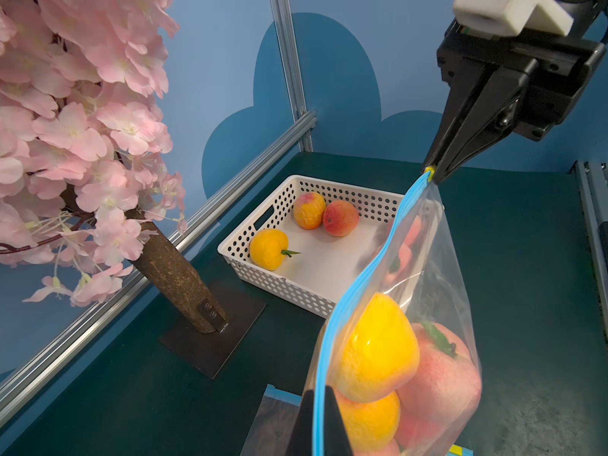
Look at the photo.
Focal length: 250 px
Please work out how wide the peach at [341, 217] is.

roughly 67 millimeters

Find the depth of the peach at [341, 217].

roughly 501 millimeters

